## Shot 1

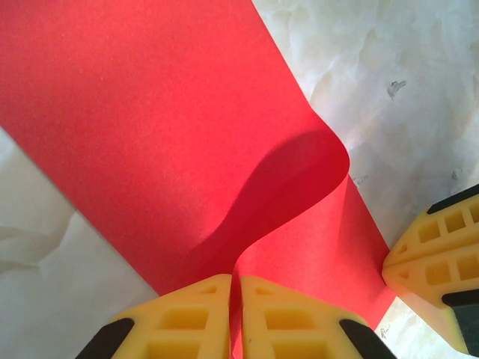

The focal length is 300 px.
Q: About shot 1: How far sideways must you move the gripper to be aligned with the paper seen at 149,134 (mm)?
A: 29 mm left
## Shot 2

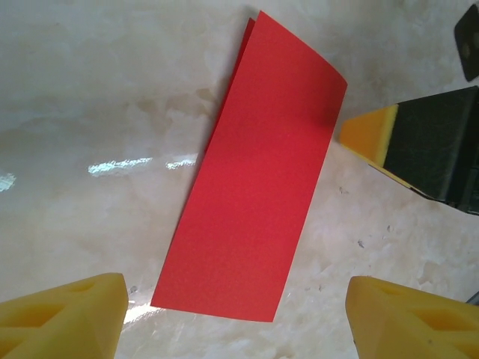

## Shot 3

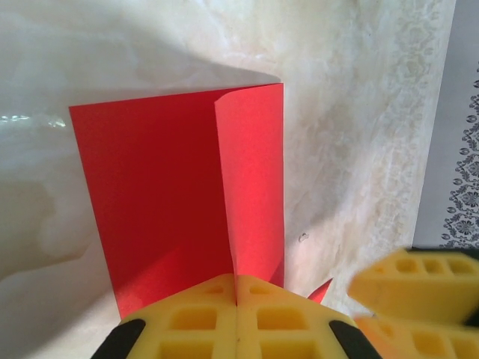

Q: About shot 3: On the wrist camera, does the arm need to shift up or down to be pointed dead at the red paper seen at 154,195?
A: Up
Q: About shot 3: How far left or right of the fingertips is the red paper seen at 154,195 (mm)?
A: 27 mm left
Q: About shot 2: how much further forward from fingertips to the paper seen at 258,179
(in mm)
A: 115 mm
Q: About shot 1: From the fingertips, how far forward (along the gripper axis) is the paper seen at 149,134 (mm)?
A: 26 mm
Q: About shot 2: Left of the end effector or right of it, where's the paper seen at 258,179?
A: Right
